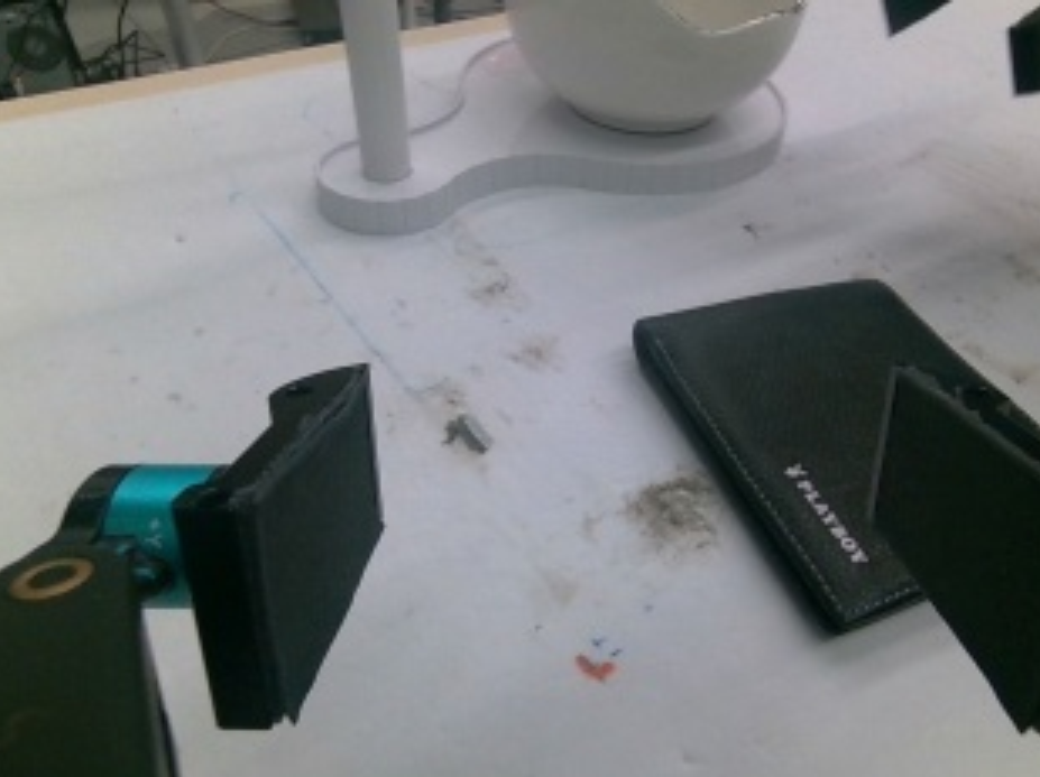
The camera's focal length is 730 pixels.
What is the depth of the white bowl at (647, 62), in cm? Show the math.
Actual size ≈ 10.8 cm
Edges: (530, 65), (775, 65)
Apparent size = 775 - 530 = 245 px
Distance from the camera = focal length × actual size / apparent size = 730 × 10.8 / 245 = 32.2 cm
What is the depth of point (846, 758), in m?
0.167
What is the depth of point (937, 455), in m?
0.092
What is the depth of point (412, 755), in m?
0.162
